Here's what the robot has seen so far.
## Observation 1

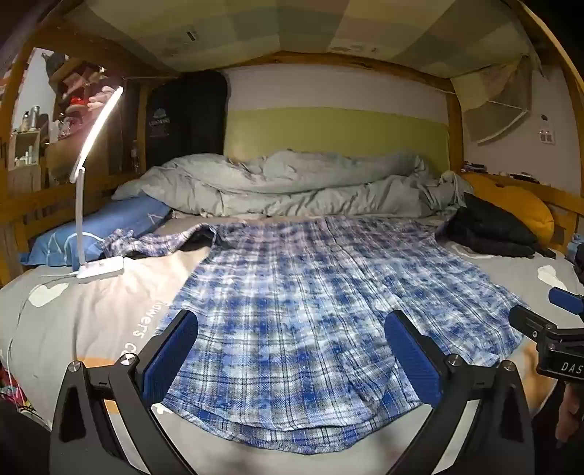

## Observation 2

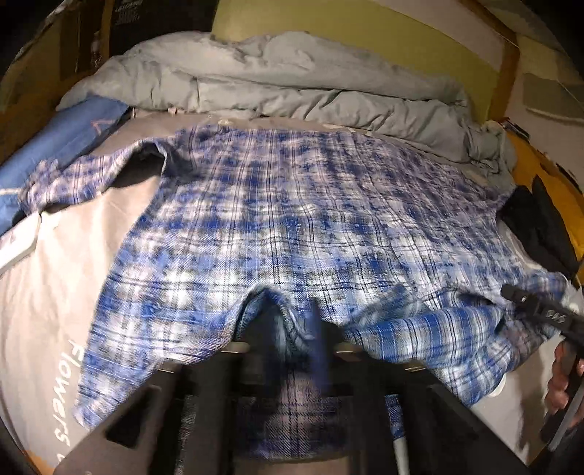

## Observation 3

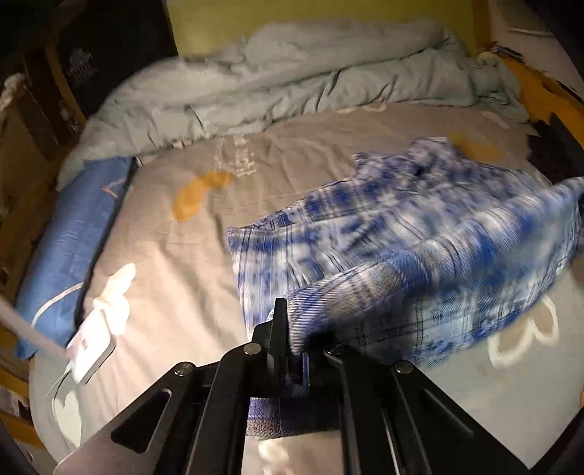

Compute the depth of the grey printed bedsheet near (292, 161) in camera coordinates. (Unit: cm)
40.8 centimeters
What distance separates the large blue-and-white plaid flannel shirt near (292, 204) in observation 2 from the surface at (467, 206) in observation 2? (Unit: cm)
36.4 centimeters
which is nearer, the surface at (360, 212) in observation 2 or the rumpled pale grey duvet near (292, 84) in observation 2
The surface at (360, 212) in observation 2
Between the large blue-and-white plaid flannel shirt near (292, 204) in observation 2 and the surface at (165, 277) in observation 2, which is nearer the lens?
The surface at (165, 277) in observation 2
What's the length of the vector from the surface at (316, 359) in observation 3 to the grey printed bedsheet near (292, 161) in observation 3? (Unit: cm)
39.0 centimeters
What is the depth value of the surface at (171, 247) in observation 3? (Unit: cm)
31.6 centimeters
